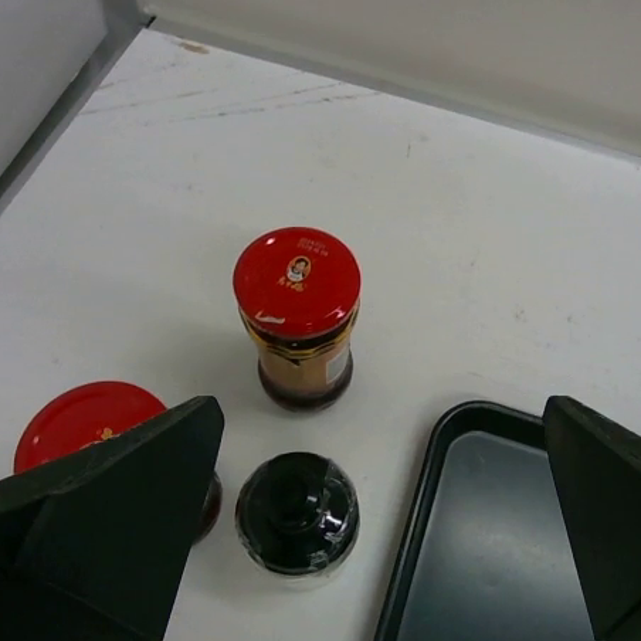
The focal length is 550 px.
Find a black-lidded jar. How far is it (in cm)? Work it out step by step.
Location: (297, 514)
Edges: (236, 514), (358, 514)
Span in the image = 358 - 236 = 122 px
Real span ≈ 5.8 cm
Depth = focal length * real span / span in the image = 550 * 5.8 / 122 = 26.1 cm
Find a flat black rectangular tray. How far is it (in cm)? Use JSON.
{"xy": [494, 596], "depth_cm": 35.7}
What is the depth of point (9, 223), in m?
0.436
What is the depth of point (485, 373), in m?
0.425
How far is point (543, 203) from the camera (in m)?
0.508
